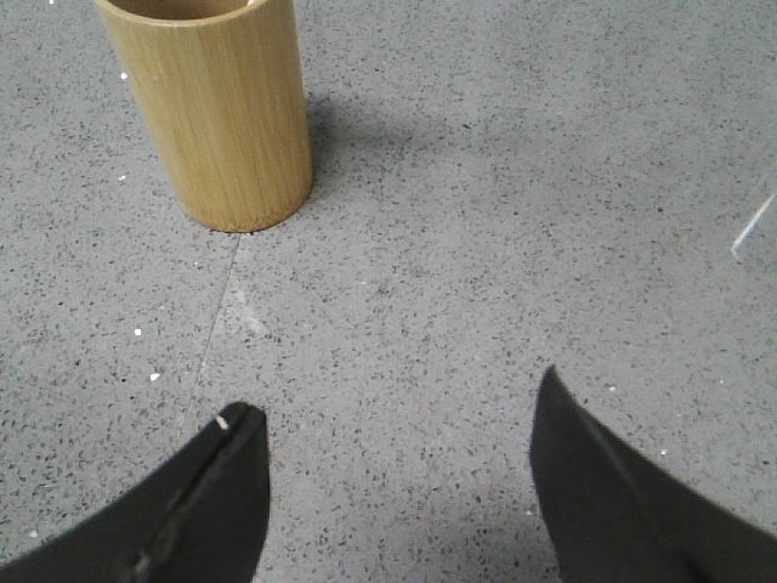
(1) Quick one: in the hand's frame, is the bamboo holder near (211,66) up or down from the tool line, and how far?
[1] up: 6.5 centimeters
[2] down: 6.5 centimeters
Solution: 1
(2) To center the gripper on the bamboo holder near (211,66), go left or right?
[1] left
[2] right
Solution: 1
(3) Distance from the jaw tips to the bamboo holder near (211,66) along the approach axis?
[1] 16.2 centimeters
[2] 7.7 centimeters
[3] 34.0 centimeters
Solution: 1
